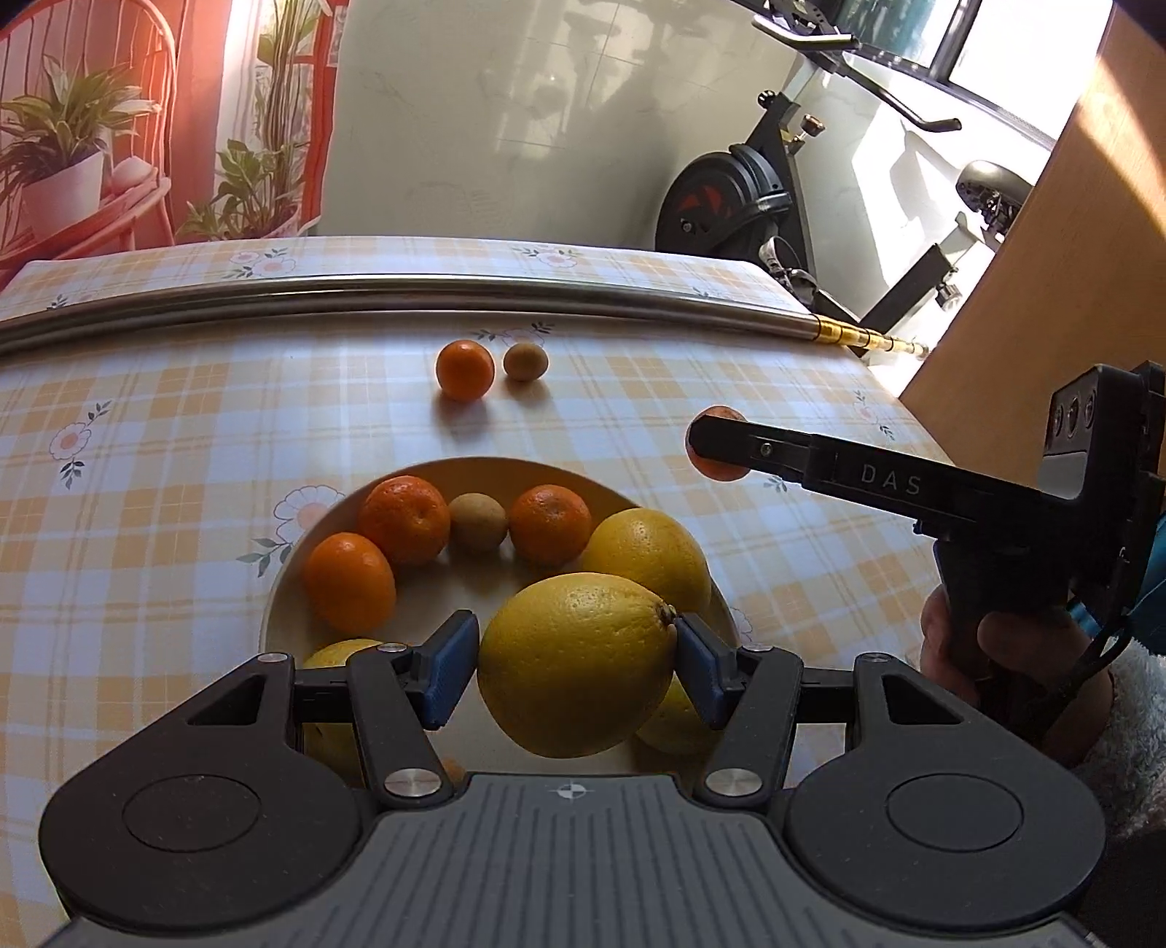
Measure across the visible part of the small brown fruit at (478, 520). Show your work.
Real span ~ 2.7 cm
Endpoints: (478, 493), (478, 552)
Span in the image = 552 - 493 = 59 px
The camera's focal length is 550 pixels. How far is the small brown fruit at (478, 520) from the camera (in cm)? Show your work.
Depth = focal length * real span / span in the image = 550 * 2.7 / 59 = 25.2 cm
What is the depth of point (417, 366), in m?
0.337
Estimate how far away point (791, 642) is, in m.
0.270
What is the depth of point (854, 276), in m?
1.183
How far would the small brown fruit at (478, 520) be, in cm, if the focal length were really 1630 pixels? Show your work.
Depth = focal length * real span / span in the image = 1630 * 2.7 / 59 = 74.6 cm
